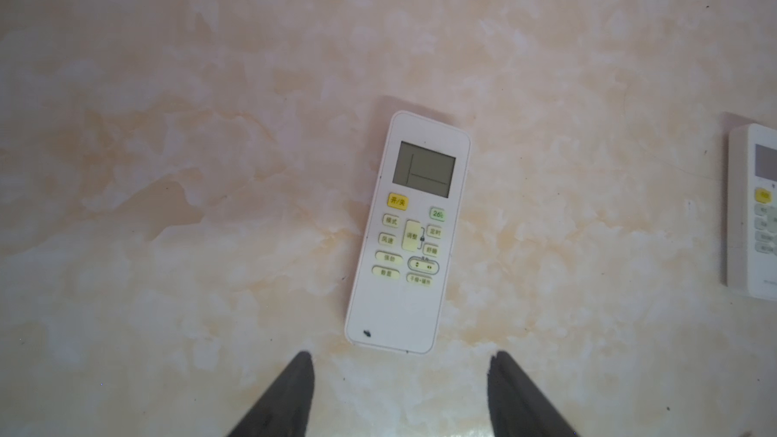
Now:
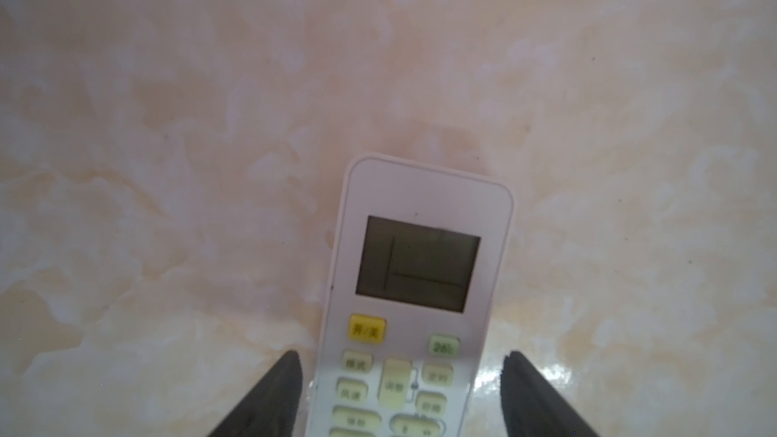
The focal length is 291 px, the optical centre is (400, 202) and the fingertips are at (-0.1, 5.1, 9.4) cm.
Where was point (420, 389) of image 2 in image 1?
[425, 241]
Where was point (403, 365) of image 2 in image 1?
[416, 224]
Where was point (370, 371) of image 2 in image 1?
[398, 226]
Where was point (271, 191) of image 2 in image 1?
[341, 134]
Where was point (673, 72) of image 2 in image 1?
[538, 100]
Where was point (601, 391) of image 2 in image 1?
[523, 269]
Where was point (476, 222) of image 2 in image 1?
[454, 150]
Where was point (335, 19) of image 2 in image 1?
[382, 55]
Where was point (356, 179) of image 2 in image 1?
[396, 121]
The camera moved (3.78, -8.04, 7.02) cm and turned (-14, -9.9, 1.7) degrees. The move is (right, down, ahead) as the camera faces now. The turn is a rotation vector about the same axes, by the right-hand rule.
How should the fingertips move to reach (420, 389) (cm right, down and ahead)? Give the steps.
In image 1: (425, 241)
Lens distortion: small
Without the rotation = (425, 241) rotated by (14, 9.9, -1.7) degrees = (477, 168)
Parallax in y = 168 - 389 = -221 px
Pixels from centre = 168 - 202 = -34 px
Depth = (focal length * move down - pixels from centre * move ahead) / parallax = (291 * (-8.04) - (-34) * 7.02) / (-221) = (-2339.64 - (-238.68)) / (-221) = -2100.96 / (-221) = 9.5 cm
Right of the camera: about 0.7 cm
Down from the camera: about 5.7 cm
From the fingertips = (right, down, depth) - fingertips = (0.7, 5.7, 9.5) - (-0.1, 5.1, 9.4) = (0.8, 0.6, 0.1) cm
Would closing now pinch that exact spot? yes
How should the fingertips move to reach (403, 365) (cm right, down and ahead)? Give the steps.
In image 1: (416, 224)
Lens distortion: small
Without the rotation = (416, 224) rotated by (14, 9.9, -1.7) degrees = (468, 151)
Parallax in y = 151 - 365 = -214 px
Pixels from centre = 151 - 202 = -51 px
Depth = (focal length * move down - pixels from centre * move ahead) / parallax = (291 * (-8.04) - (-51) * 7.02) / (-214) = (-2339.64 - (-358.02)) / (-214) = -1981.62 / (-214) = 9.3 cm
Right of the camera: about 0.1 cm
Down from the camera: about 4.9 cm
From the fingertips = (right, down, depth) - fingertips = (0.1, 4.9, 9.3) - (-0.1, 5.1, 9.4) = (0.2, -0.2, -0.1) cm
Would closing now pinch that exact spot? yes
